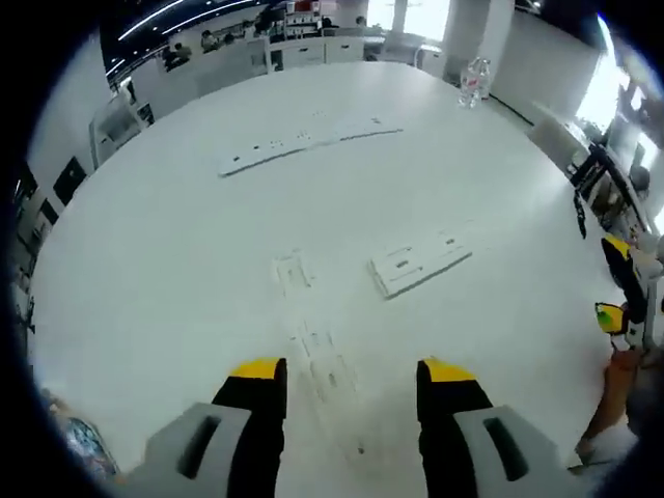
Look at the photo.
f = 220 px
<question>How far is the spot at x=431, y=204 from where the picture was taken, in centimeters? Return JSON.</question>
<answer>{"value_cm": 19.8}</answer>
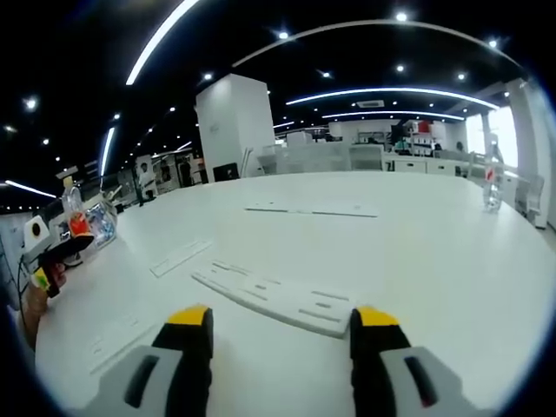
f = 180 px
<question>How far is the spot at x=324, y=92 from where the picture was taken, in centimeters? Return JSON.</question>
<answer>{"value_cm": 394.3}</answer>
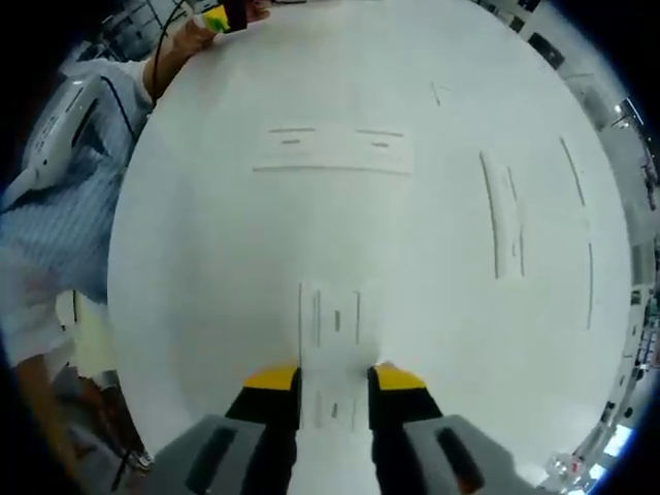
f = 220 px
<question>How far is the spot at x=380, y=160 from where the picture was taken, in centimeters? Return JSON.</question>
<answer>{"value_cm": 13.1}</answer>
